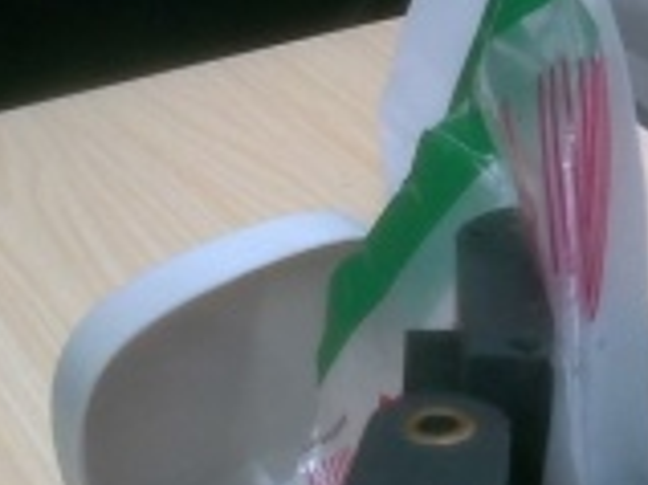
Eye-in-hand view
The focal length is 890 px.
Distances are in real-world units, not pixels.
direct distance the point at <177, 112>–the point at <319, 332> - 36.6 cm.
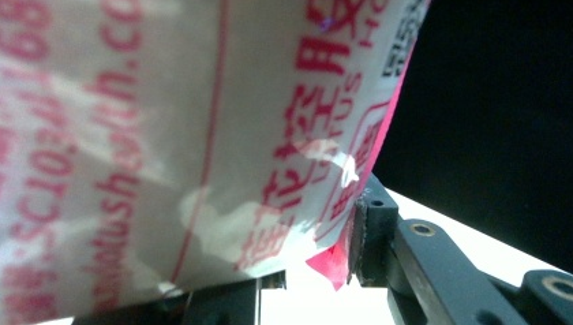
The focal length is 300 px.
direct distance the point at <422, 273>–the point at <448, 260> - 0.8 cm.
